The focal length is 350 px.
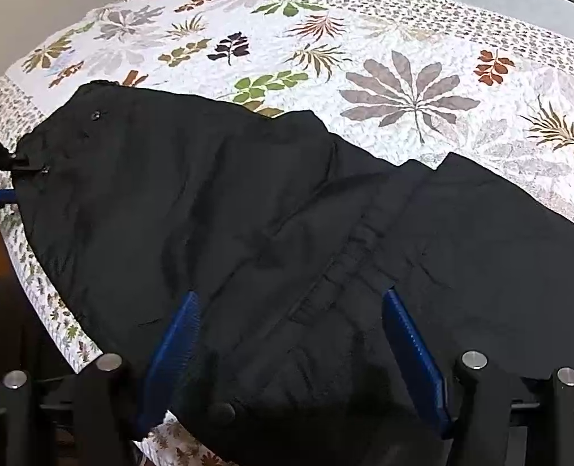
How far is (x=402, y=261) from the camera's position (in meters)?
0.194

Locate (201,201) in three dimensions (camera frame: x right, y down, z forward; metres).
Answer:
(-0.062, -0.022, 0.248)

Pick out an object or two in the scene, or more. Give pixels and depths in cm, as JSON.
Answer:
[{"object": "pants", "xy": [348, 258], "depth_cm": 20.5}, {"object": "floral quilt", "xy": [404, 55], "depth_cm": 41.2}]

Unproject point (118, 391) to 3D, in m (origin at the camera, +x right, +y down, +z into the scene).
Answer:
(-0.041, 0.040, 0.071)

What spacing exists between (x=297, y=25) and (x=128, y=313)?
0.484 meters

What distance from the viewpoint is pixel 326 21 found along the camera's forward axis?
488mm

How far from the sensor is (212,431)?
0.178 metres

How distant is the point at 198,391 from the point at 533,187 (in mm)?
310

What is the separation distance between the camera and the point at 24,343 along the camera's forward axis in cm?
26.2

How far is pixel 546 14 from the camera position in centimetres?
45.4

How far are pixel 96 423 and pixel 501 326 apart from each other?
18.9 cm

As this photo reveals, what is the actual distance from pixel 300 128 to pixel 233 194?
79 mm

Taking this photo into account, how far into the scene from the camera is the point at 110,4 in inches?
26.66

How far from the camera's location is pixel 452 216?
192 millimetres

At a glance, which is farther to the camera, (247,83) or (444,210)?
(247,83)

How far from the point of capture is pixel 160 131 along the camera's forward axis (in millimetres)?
289

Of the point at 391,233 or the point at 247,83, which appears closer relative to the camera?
the point at 391,233
